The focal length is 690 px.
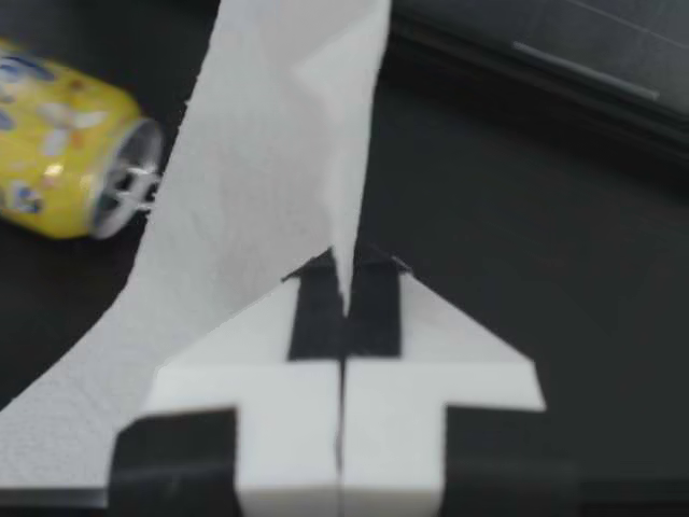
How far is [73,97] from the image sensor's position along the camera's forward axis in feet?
0.852

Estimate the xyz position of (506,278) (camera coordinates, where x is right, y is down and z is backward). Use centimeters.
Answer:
(7.6, 0.4, -31.7)

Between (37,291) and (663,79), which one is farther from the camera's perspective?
(663,79)

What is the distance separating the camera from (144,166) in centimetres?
29.1

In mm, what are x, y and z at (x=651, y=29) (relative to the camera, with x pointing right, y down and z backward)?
(177, -136, -389)

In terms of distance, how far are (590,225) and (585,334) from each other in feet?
0.204

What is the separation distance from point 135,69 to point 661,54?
0.291 meters

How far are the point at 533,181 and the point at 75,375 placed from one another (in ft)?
0.768

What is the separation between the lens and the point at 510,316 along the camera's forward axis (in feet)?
1.005

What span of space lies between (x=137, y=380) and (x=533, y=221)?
0.655ft

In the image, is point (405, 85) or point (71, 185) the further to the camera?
point (405, 85)

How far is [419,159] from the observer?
0.347m

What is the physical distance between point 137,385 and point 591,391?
0.616 feet

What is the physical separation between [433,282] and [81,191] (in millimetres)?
153

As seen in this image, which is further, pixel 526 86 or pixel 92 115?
pixel 526 86

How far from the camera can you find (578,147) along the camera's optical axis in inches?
14.43

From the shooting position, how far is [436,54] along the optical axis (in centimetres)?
38.1

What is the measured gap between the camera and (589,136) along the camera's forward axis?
0.370 metres

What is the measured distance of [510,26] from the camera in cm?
39.4

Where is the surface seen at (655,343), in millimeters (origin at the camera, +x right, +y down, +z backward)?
(143, 34, -312)

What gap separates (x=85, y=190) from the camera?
0.840 ft
